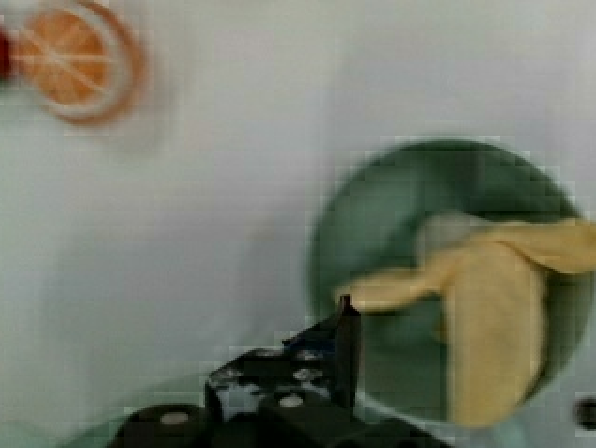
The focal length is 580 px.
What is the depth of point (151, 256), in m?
0.311
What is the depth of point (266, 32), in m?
0.320
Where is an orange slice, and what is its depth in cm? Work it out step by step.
Position in the image: (79, 61)
Edges: (40, 93), (125, 27)
Apparent size = √((125 - 40)² + (93 - 27)²) = 108 px
Actual size ≈ 5.5 cm
Distance from the camera = focal length × actual size / apparent size = 580 × 5.5 / 108 = 29.5 cm
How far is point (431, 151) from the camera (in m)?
0.306
